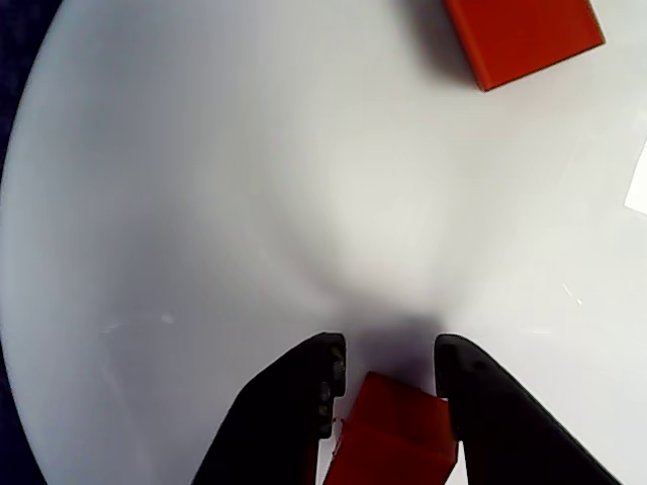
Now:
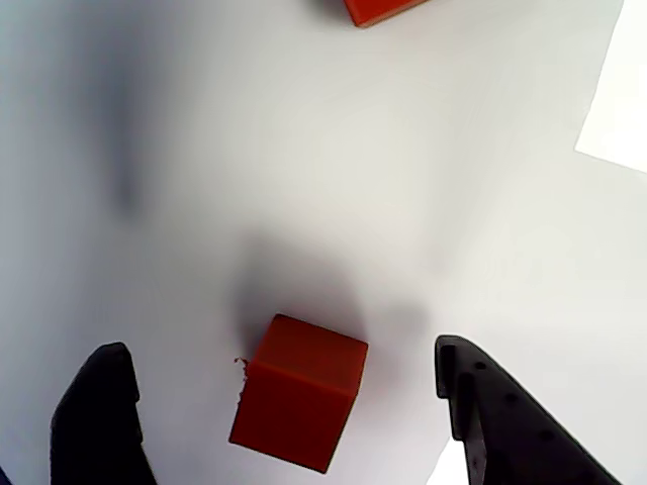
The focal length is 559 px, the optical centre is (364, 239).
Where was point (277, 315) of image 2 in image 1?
[369, 373]
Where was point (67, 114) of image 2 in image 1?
[143, 147]
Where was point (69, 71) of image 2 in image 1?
[147, 99]
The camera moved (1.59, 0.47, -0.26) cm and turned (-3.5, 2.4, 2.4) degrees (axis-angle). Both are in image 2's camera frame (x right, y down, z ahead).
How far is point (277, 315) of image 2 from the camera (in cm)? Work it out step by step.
In image 1: (369, 373)
Lens distortion: small
Without the rotation = (369, 373) rotated by (3.5, -2.4, -2.4) degrees = (350, 338)
Parallax in x = 350 - 277 = 73 px
Pixels from centre = 350 - 364 = -14 px
Depth = (focal length · move right - pixels from centre · move ahead) / parallax = (559 · 1.59 - (-14) · (-0.26)) / 73 = (888.81 - 3.64) / 73 = 885.17 / 73 = 12.1 cm
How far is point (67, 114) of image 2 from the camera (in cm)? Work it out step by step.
In image 1: (143, 147)
Lens distortion: too large to triangulate
Depth by eye ≈ 10.5 cm
